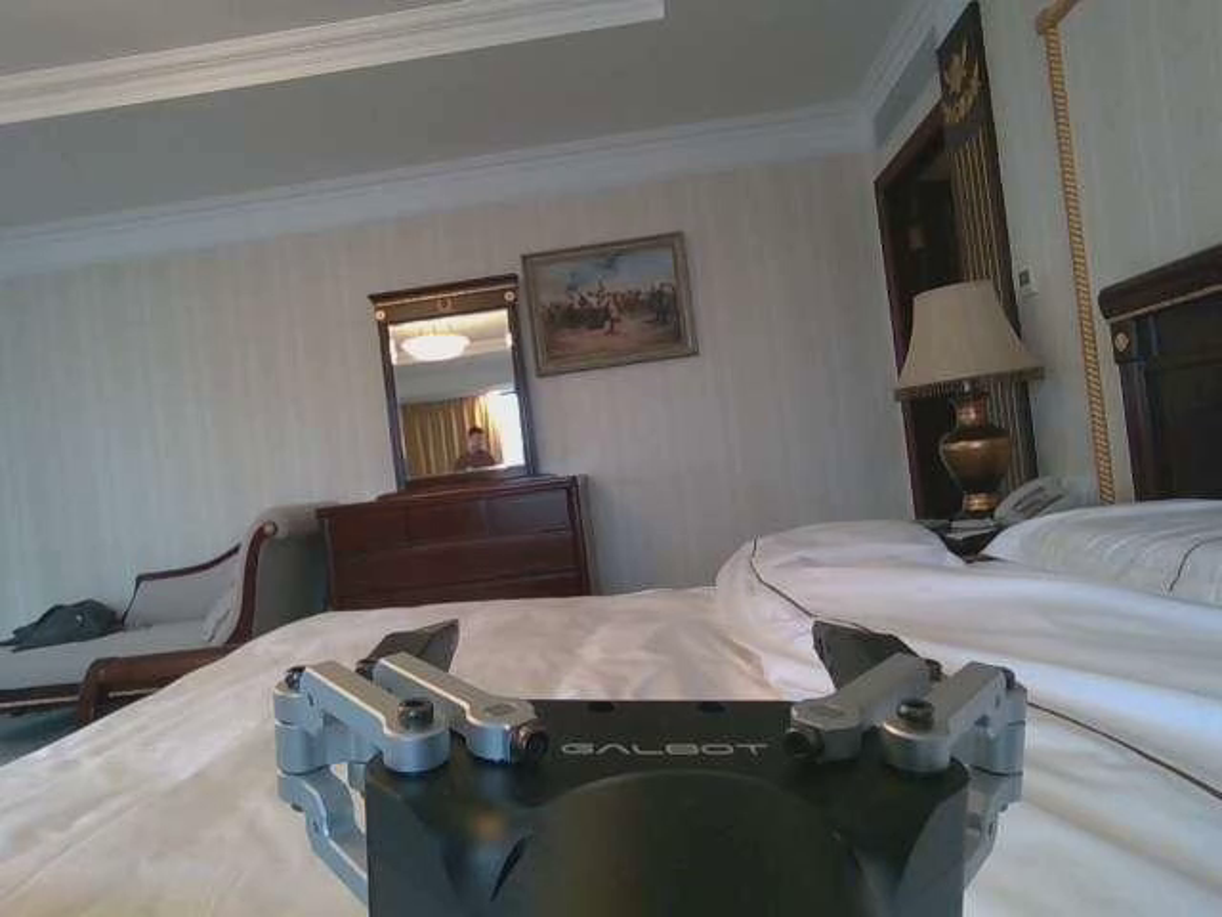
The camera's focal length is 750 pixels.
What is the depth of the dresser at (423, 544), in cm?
319.3
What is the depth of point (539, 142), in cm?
338.2
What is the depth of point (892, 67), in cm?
296.5
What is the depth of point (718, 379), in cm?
344.4
